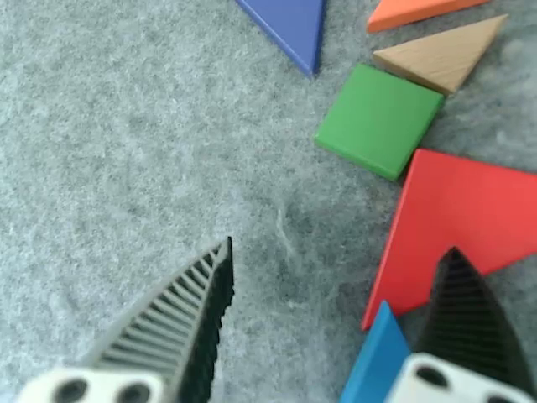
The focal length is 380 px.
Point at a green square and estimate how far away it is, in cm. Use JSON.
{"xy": [379, 117], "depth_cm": 14.1}
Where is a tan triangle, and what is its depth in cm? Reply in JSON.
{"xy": [439, 60], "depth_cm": 14.0}
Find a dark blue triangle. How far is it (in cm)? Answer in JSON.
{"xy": [291, 21], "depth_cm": 15.7}
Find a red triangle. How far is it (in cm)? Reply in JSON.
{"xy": [472, 206], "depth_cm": 12.8}
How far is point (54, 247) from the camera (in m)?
0.177
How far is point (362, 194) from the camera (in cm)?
14.7
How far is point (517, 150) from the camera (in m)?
0.136
